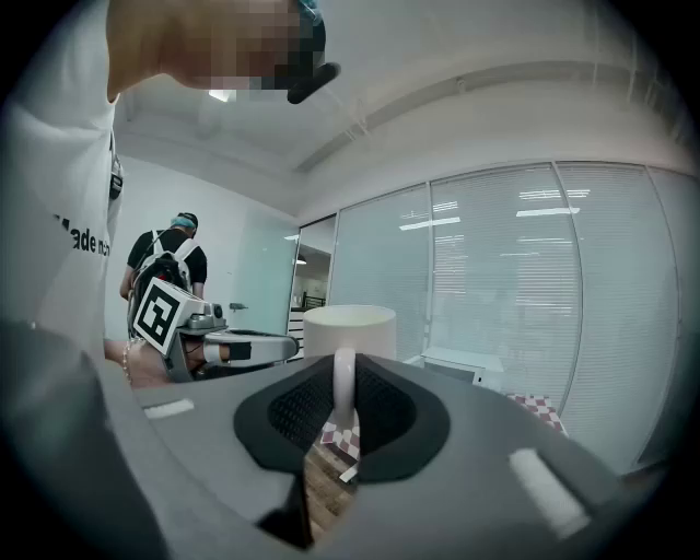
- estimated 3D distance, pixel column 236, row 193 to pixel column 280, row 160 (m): 1.19
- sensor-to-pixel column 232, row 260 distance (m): 2.12
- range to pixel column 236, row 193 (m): 2.12
